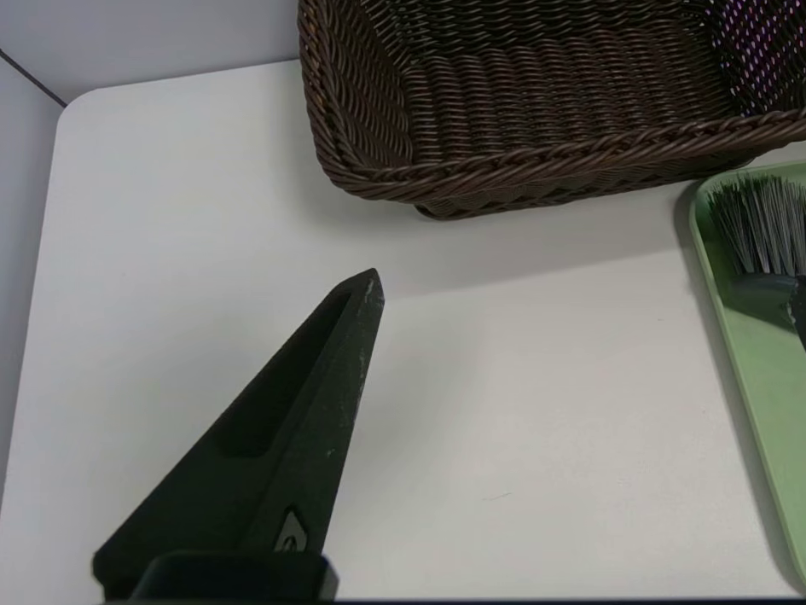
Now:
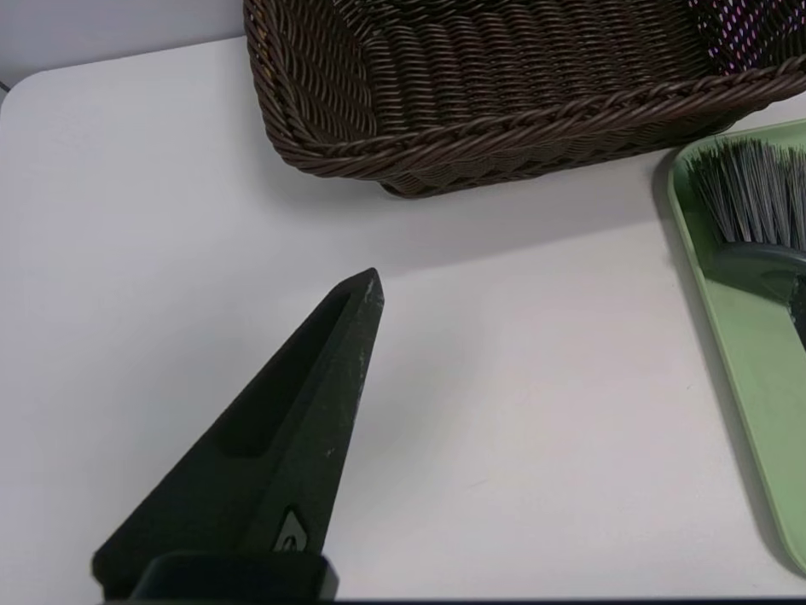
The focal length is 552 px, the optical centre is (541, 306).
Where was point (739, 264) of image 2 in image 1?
[757, 294]
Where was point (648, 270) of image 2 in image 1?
[669, 296]
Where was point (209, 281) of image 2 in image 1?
[247, 292]
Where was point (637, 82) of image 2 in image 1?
[661, 116]
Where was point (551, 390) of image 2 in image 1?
[572, 409]
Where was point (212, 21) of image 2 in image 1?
[263, 46]
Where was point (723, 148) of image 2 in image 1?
[745, 182]
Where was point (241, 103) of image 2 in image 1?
[283, 124]
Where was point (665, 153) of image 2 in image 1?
[687, 184]
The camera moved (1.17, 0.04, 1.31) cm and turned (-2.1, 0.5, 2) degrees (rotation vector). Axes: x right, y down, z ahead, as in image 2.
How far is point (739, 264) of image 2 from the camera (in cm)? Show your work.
In image 1: (757, 294)
Lens distortion: small
Corrected for the turn = (757, 294) rotated by (2.1, -0.5, -2) degrees = (751, 266)
Shift in x = 751 - 739 = 12 px
Pixels from centre = 751 - 541 = 210 px
Depth = (focal length · move right - pixels from centre · move ahead) / shift = (552 · 1.17 - 210 · 1.31) / 12 = (645.84 - 275.1) / 12 = 370.74 / 12 = 30.9 cm
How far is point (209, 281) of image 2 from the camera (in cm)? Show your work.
In image 1: (247, 292)
Lens distortion: small
Corrected for the turn = (247, 292) rotated by (2.1, -0.5, -2) degrees = (240, 282)
Shift in x = 240 - 209 = 31 px
Pixels from centre = 240 - 541 = -301 px
Depth = (focal length · move right - pixels from centre · move ahead) / shift = (552 · 1.17 - (-301) · 1.31) / 31 = (645.84 - (-394.31)) / 31 = 1040.15 / 31 = 33.6 cm
